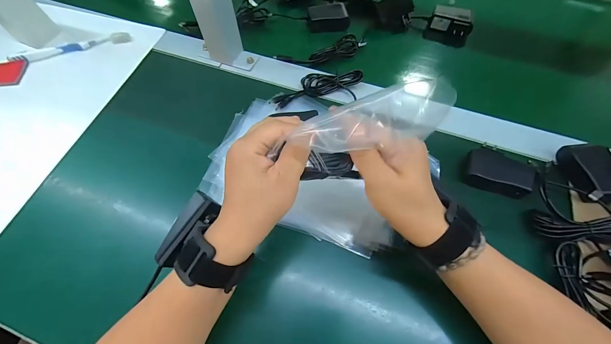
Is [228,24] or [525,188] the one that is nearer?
[525,188]

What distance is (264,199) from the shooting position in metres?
0.208

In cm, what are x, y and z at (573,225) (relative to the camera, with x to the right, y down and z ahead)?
(30.1, 6.0, 30.9)

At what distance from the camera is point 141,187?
18.78 inches

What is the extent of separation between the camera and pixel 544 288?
0.230 metres

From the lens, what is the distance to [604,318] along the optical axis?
0.859 ft

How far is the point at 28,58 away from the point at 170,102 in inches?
8.70

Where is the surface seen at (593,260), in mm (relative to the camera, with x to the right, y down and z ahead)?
(320, 99, 306)

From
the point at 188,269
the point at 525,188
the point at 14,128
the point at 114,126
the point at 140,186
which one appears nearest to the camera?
the point at 188,269

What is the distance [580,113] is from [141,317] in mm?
1911

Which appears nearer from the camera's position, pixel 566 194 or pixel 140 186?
pixel 566 194

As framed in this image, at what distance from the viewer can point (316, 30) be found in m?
0.505

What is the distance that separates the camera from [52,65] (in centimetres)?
53.5

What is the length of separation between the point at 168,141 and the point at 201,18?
0.224m

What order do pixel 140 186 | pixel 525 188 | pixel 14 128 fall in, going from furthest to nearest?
pixel 14 128, pixel 140 186, pixel 525 188

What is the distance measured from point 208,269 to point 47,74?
60.1cm

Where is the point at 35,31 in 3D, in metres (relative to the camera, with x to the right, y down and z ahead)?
(-0.452, -0.235, 0.460)

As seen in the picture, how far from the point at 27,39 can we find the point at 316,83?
1.620 ft

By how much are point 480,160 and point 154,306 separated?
39.0 cm

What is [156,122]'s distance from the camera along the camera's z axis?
489mm

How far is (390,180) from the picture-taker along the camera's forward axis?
0.689 feet

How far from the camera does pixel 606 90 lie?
1.211m

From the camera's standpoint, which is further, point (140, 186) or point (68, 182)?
point (140, 186)
